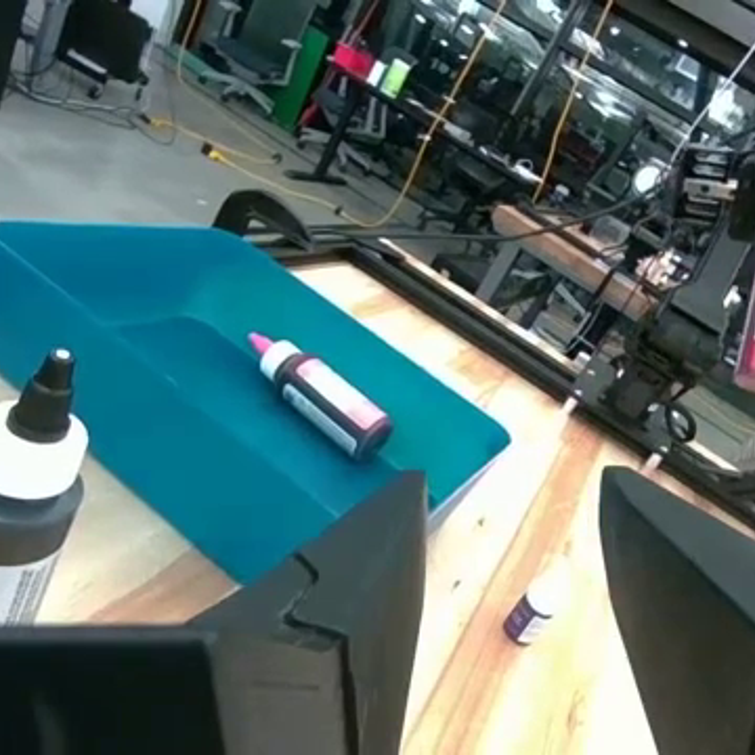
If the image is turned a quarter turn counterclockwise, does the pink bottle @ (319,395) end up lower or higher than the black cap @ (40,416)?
higher
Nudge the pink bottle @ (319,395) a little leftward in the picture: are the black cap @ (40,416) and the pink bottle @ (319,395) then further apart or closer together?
closer together
